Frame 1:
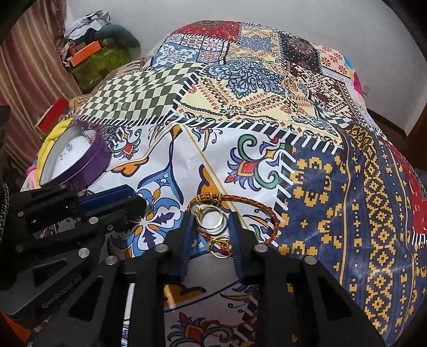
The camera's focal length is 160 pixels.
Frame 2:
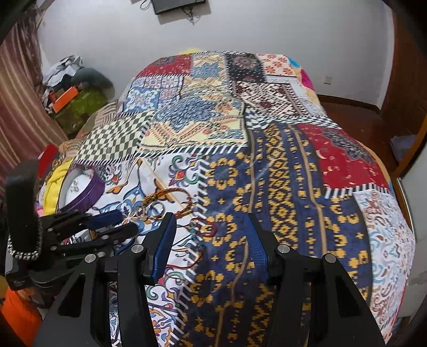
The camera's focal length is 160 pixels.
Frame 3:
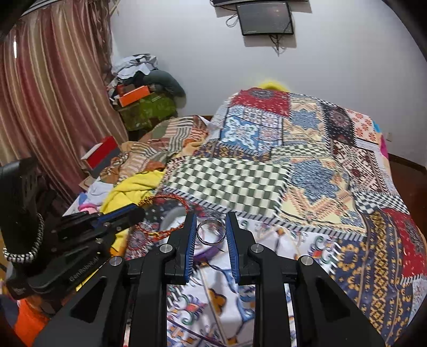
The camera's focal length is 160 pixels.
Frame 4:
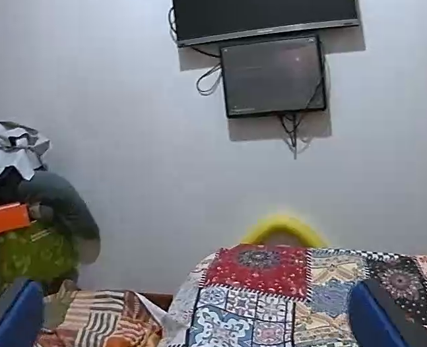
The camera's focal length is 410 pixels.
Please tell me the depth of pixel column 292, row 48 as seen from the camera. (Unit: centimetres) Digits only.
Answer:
148.3
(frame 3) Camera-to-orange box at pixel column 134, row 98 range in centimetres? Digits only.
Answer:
123.7
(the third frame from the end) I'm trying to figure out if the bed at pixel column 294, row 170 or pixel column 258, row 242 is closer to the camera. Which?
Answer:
pixel column 258, row 242
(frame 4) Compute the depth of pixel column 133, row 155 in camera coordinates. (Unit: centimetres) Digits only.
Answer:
181.5
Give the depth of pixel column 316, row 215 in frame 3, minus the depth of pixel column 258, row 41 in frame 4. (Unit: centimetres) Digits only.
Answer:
-130.1
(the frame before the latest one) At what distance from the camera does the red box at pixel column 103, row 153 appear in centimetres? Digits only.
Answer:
96.8
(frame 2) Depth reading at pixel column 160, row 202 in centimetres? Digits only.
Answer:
21.6
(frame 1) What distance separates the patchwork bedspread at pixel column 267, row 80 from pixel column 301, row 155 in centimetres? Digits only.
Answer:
14.0
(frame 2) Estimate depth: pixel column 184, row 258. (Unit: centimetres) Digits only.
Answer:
16.5
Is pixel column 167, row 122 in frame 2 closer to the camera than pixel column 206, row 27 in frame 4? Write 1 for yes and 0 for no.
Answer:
1
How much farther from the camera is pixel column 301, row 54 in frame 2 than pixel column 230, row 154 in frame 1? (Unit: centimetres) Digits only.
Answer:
82.1
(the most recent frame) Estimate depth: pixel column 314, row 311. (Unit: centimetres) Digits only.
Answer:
82.6
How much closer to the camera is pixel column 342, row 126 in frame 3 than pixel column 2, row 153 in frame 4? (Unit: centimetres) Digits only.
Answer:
117.6
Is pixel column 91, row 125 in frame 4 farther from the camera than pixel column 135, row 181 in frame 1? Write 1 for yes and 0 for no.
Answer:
1
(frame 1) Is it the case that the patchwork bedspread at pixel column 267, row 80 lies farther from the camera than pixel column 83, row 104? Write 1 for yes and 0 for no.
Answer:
0
